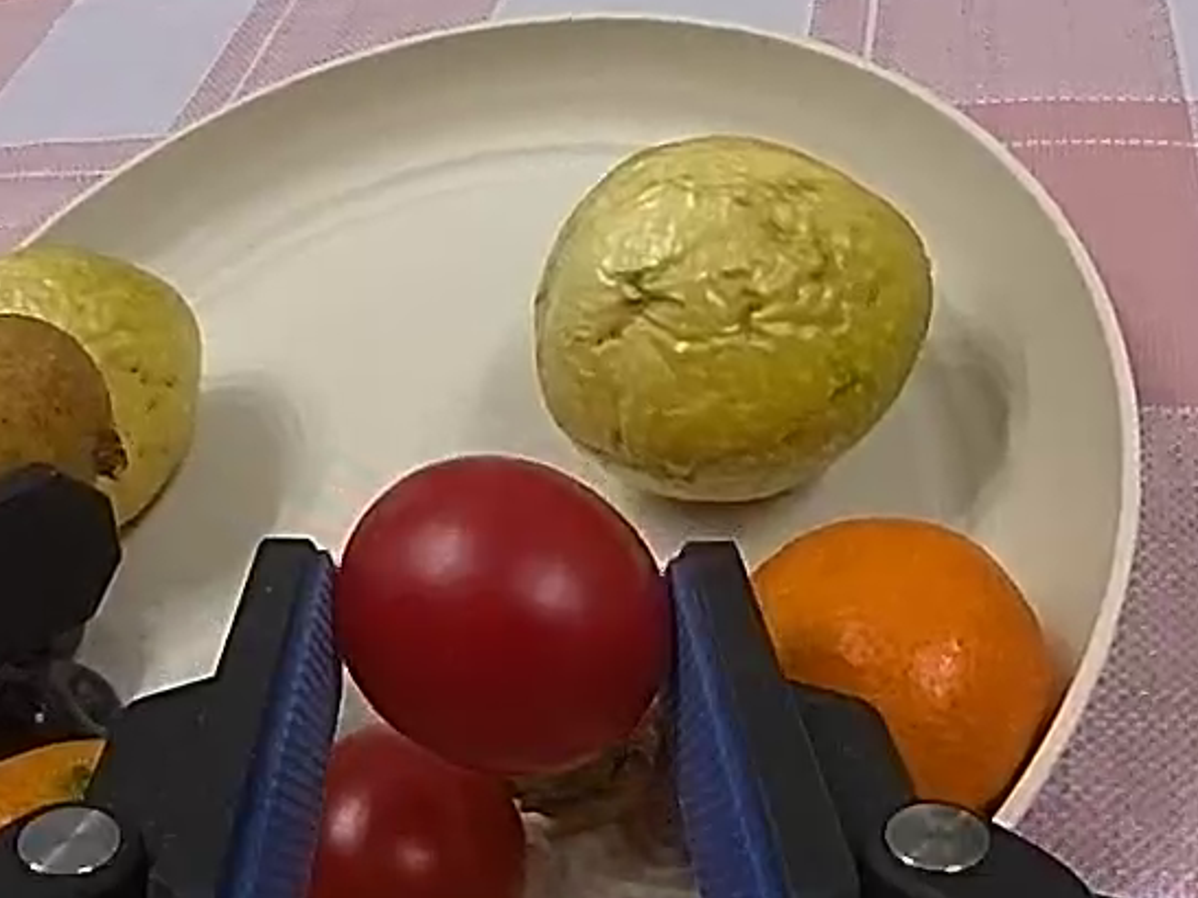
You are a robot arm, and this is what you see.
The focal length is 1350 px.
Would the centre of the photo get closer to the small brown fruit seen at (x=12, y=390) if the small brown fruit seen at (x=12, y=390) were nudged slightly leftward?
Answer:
No.
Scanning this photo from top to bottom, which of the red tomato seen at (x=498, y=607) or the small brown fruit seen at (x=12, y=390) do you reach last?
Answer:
The red tomato.
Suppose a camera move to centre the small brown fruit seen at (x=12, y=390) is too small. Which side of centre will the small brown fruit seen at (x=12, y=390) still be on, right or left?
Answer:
Left.
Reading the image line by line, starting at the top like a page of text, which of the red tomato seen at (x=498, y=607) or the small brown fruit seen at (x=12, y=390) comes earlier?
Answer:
The small brown fruit.
